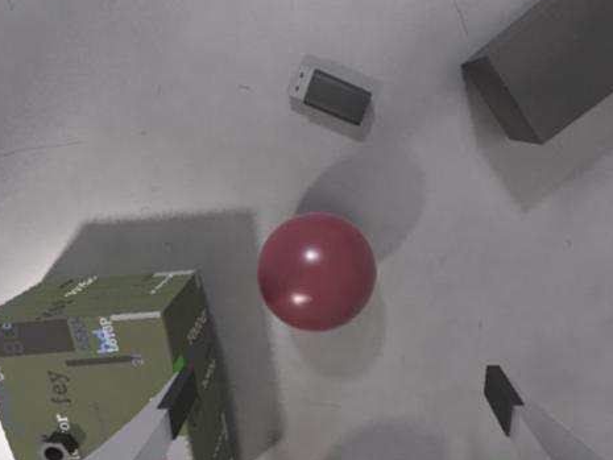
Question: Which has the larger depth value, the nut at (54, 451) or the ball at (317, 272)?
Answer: the nut

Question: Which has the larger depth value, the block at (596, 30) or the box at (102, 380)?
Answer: the box

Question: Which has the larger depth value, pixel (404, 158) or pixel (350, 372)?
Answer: pixel (350, 372)

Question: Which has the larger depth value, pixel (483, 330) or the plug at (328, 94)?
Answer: pixel (483, 330)

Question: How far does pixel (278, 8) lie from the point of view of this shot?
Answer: 7.4 inches

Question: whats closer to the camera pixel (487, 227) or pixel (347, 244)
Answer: pixel (347, 244)

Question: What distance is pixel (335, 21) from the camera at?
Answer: 7.4 inches

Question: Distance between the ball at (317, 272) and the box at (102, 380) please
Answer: 4.4 inches

